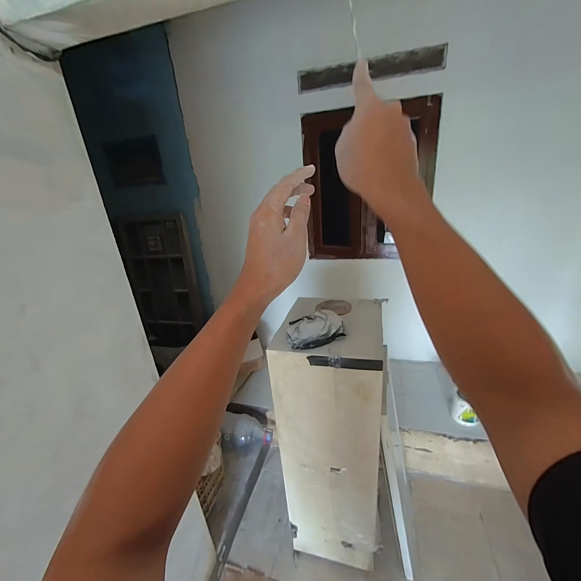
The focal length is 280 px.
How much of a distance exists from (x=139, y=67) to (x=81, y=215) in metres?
1.84

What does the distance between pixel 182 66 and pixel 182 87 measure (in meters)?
0.12

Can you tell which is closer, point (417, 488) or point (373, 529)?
point (373, 529)

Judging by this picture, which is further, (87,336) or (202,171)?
(202,171)

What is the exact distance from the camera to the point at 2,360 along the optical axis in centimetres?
63.3

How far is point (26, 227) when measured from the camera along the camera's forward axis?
25.72 inches

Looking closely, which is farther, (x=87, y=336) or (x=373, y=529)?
(x=373, y=529)

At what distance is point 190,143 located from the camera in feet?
7.29

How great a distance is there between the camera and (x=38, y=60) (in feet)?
2.15

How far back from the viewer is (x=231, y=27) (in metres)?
1.82

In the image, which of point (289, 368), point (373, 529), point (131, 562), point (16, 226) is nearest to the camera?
point (131, 562)

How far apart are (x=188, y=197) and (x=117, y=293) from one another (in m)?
1.71

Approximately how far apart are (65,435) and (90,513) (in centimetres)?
78.6

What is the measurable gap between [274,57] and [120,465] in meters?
2.41

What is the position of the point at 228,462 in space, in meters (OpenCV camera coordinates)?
(-0.450, 1.250, 2.022)

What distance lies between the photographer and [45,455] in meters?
0.73

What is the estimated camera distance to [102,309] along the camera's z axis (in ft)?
2.84

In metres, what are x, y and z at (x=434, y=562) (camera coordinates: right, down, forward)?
(0.786, 1.483, 1.517)

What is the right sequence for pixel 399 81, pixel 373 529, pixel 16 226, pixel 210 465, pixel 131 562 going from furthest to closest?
pixel 399 81 > pixel 210 465 > pixel 373 529 > pixel 16 226 > pixel 131 562

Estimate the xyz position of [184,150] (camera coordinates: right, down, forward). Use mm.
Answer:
(-853, -1132, 2243)

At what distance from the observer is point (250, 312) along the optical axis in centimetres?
28.6

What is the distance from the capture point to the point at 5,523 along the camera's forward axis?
25.08 inches

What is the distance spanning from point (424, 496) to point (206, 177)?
2.80m
